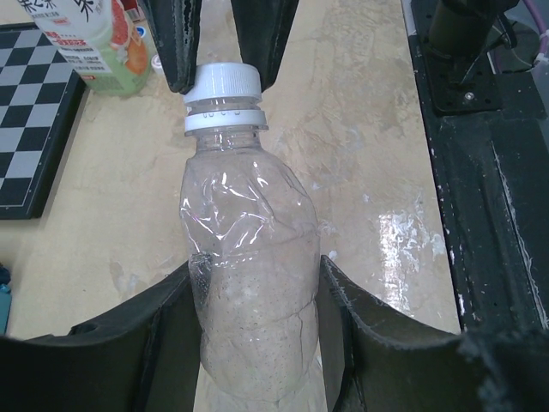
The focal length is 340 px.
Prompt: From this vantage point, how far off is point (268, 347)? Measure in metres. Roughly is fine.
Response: About 0.11 metres.

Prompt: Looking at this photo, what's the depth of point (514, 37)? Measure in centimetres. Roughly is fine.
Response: Point (514, 37) sits about 39 centimetres away.

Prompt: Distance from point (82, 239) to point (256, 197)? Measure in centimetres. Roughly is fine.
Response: Best guess: 33 centimetres.

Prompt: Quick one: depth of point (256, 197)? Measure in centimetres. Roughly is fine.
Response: Somewhere near 11 centimetres.

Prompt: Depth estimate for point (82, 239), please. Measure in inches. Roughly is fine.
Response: It's roughly 14 inches from the lens.

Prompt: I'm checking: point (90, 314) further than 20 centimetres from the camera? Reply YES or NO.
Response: YES

